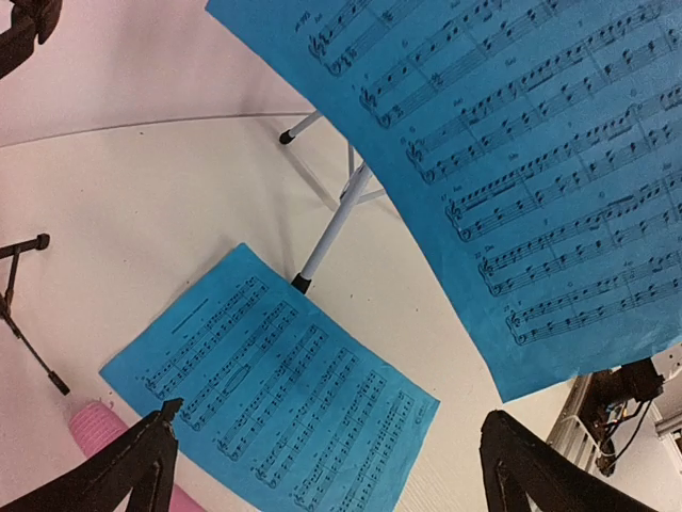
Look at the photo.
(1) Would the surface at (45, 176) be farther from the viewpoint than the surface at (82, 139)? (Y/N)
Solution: N
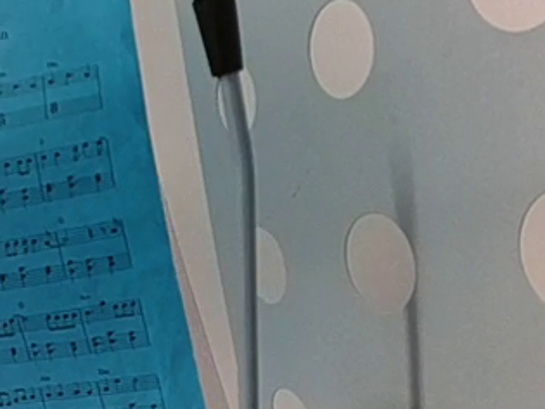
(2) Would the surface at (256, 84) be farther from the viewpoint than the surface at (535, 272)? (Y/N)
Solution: Y
